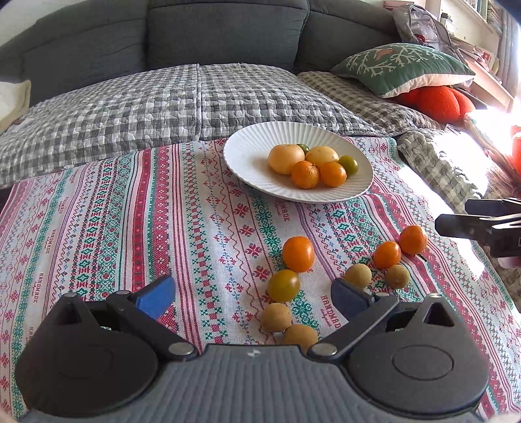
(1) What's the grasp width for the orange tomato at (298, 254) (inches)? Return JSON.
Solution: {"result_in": 1.3}
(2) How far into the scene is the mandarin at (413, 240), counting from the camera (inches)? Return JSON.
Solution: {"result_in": 9.6}
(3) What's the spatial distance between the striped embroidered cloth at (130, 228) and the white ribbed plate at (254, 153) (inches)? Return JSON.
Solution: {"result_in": 8.0}
